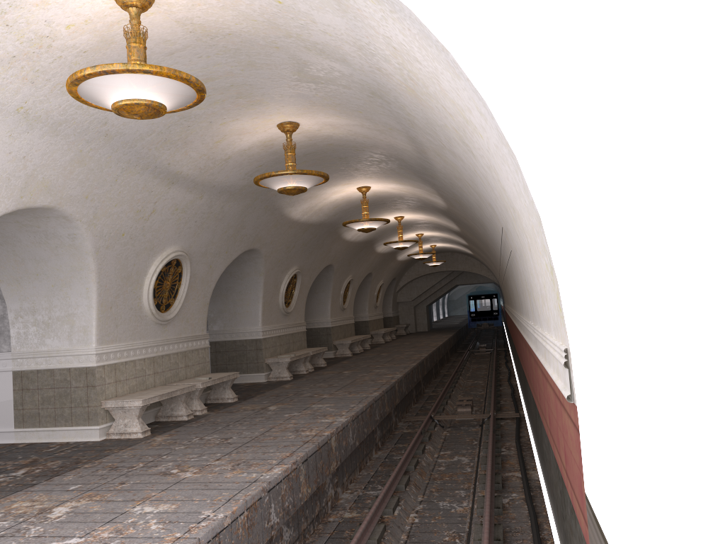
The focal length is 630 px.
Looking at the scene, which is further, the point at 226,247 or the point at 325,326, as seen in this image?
the point at 325,326

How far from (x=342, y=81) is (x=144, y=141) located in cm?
263

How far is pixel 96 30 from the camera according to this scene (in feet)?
17.1

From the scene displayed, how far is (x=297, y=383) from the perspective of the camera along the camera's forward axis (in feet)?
43.7

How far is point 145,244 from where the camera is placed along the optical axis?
903cm

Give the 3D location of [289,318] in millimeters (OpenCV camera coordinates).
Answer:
(-1881, 1190, 16113)

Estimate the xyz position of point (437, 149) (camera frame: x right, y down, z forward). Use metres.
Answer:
(0.84, -1.38, 7.10)

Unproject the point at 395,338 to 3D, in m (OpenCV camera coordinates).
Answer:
(1.50, 3.02, 28.66)

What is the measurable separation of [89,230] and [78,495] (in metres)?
3.40

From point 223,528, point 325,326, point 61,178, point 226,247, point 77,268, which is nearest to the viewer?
point 223,528

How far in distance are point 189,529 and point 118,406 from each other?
428 centimetres

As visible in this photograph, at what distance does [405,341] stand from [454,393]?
8431mm

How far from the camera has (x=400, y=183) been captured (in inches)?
490

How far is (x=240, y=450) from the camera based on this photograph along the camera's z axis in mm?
7024

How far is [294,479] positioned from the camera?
20.7 ft

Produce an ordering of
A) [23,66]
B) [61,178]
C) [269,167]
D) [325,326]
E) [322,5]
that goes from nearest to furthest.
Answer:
[322,5] < [23,66] < [61,178] < [269,167] < [325,326]

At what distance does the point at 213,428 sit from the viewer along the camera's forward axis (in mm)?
8546

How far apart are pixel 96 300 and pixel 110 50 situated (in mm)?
3852

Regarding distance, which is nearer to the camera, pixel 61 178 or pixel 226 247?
pixel 61 178

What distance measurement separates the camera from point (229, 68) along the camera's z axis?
20.9 feet

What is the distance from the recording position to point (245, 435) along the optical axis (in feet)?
26.0

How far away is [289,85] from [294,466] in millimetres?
4028

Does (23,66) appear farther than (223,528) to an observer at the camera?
Yes
